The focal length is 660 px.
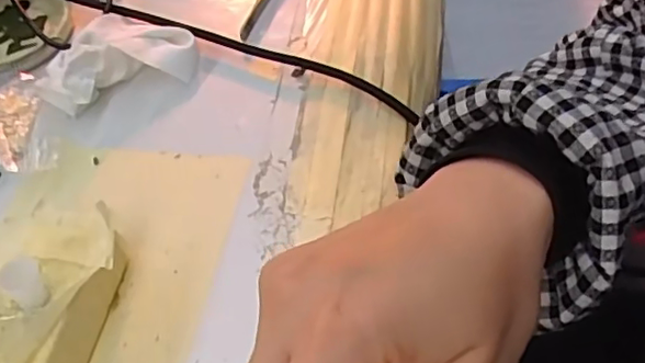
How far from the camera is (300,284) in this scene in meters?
0.181

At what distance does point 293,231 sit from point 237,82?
0.107 m

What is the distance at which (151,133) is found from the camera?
349 mm

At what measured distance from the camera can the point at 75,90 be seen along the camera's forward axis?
0.342m

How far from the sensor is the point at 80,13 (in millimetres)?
403

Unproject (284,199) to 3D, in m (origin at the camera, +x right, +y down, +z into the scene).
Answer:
(-0.018, 0.008, 0.319)

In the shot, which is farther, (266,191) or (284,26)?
(284,26)

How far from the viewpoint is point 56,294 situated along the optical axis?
256 millimetres

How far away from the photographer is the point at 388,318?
16.7 cm

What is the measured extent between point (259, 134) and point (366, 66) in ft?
0.236

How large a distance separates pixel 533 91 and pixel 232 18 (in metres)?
0.230

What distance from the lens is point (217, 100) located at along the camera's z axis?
36.3 centimetres

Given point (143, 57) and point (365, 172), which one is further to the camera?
point (143, 57)

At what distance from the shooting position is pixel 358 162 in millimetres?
328

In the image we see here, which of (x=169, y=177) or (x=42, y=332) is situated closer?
(x=42, y=332)

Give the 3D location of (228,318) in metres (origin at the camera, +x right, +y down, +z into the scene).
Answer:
(-0.039, 0.058, 0.281)

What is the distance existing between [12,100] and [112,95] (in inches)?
2.00

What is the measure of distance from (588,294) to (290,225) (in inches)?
5.43

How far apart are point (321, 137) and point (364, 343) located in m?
0.186

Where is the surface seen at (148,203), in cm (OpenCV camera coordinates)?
(-8.4, 1.1, 32.2)

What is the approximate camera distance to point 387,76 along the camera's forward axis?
1.176 feet

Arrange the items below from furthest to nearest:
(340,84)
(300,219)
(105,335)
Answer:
(340,84) > (300,219) > (105,335)

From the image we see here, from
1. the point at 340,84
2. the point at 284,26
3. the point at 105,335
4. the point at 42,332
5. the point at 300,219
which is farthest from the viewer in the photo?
the point at 284,26
